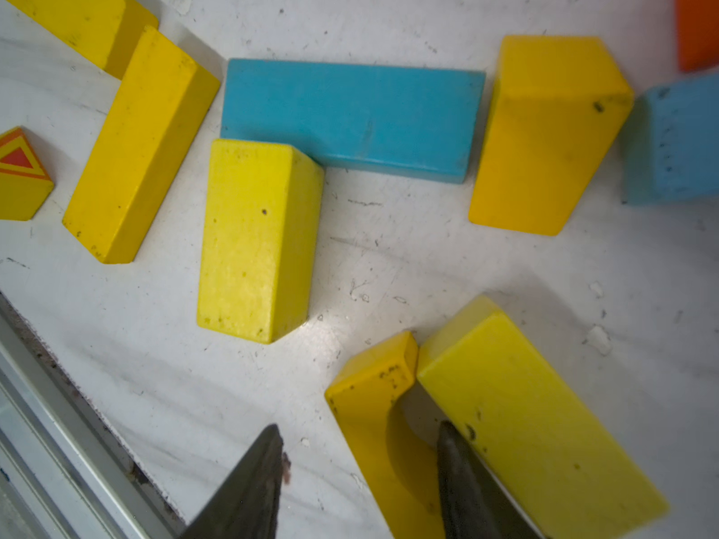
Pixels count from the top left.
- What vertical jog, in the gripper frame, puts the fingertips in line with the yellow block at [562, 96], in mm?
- The gripper should go 90mm up.
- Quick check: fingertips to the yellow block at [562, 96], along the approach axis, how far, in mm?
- 21mm from the fingertips.
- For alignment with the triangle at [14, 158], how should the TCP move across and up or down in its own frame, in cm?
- Go 16.5cm to the left and 6.8cm up.
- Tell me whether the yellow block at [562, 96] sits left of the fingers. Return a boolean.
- false
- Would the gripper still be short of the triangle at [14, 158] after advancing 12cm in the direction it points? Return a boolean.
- false
